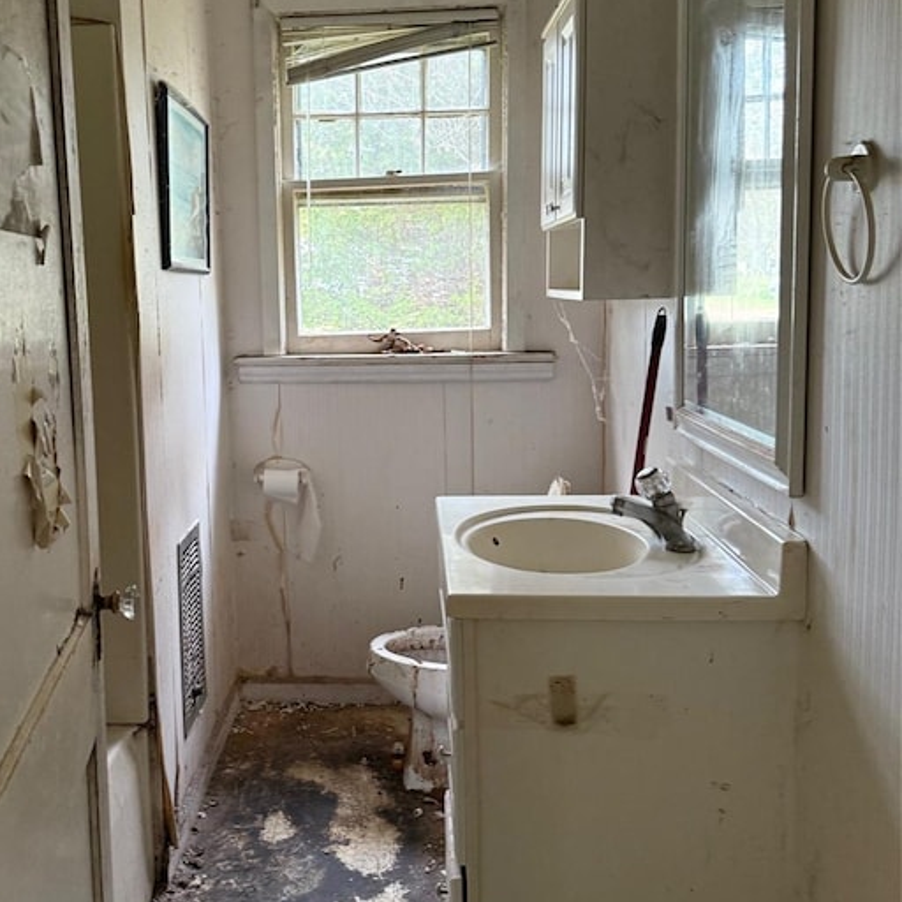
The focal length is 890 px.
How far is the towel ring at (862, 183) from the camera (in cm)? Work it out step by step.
Edges: (860, 140), (856, 286)
Actual size: about 18.7 cm
Size in pixels = sqrt((860 - 856)^2 + (286 - 140)^2) = 146 px
Depth = focal length * actual size / size in pixels = 890 * 18.7 / 146 = 114.0 cm
